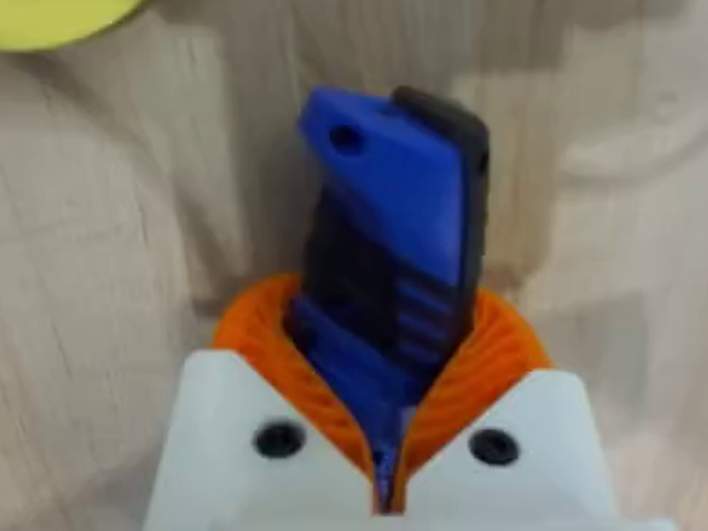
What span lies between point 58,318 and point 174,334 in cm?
3.3

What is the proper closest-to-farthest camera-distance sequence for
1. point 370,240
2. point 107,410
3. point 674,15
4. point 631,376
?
point 370,240
point 674,15
point 107,410
point 631,376

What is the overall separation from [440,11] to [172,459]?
12.5 centimetres

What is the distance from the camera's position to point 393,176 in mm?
154

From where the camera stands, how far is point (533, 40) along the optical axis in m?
0.177

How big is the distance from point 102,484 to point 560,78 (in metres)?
0.197

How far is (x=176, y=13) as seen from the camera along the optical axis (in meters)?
0.162

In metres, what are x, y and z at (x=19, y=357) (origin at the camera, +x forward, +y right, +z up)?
(0.200, -0.100, -0.028)

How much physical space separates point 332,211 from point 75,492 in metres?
0.144

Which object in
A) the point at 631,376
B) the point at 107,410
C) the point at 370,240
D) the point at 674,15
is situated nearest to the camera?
the point at 370,240

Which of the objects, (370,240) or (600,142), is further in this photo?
(600,142)

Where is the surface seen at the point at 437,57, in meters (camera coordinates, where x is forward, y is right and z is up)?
(0.176, 0.022, 0.055)

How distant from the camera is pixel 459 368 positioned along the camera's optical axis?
156 millimetres

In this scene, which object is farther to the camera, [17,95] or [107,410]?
[107,410]

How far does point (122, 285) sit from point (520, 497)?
0.423 feet

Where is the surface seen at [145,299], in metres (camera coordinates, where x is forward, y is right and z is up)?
(0.197, -0.061, -0.010)

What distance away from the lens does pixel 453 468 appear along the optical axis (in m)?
0.124

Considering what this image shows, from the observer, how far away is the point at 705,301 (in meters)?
0.228

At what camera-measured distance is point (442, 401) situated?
0.480ft

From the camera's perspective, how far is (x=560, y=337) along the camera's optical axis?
0.227 meters

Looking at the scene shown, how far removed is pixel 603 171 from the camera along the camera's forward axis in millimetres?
199

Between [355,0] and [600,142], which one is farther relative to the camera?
[600,142]

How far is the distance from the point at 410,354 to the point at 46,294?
4.22 inches
